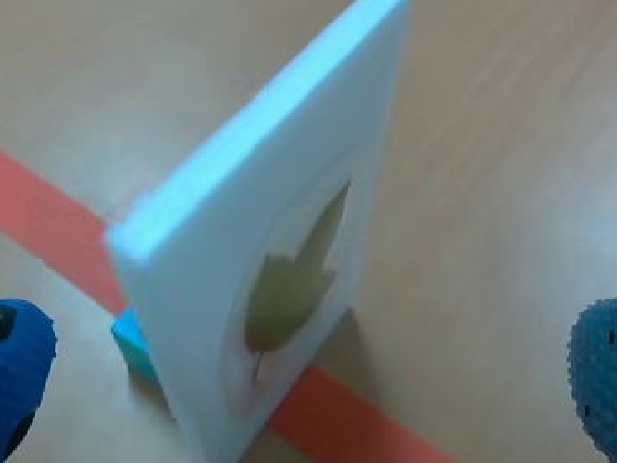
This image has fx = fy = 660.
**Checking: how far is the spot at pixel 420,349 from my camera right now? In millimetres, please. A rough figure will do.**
Somewhere near 162 mm.

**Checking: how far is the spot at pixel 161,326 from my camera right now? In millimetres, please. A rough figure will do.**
It's 79 mm away.

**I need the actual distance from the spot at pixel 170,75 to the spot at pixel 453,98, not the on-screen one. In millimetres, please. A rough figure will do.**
Around 88 mm, point to point.

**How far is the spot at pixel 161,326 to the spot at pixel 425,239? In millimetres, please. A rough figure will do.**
Just about 113 mm.

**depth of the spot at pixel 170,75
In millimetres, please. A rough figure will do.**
The depth is 205 mm.

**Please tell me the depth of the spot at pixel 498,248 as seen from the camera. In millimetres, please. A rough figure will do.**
Somewhere near 181 mm.

